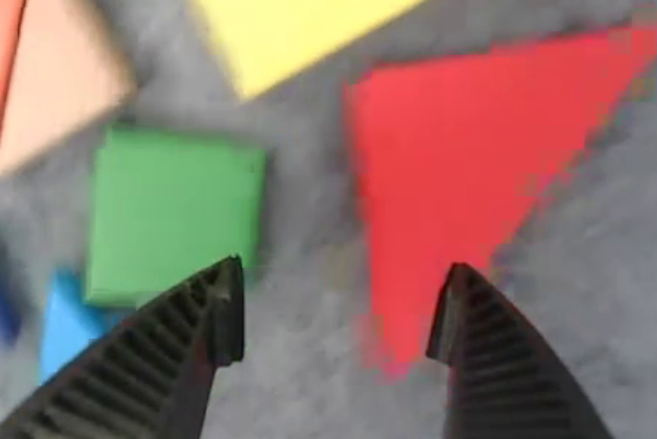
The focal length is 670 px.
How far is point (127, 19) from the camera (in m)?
0.141
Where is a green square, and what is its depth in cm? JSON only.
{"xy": [174, 210], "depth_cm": 14.2}
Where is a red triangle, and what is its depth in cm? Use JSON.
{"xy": [470, 158], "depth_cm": 14.4}
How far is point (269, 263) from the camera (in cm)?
15.4
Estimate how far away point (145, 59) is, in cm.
14.3
